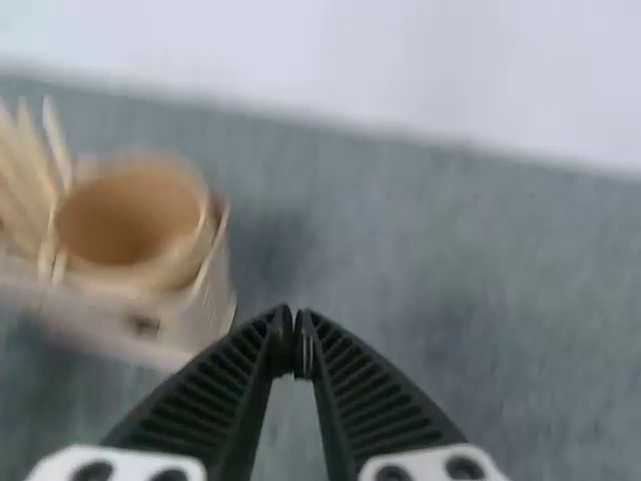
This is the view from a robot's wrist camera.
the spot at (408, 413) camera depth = 90 millimeters
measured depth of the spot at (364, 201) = 454 millimeters
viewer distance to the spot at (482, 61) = 441 millimeters
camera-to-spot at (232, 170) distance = 459 millimeters
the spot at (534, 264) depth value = 443 millimeters
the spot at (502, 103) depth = 478 millimeters
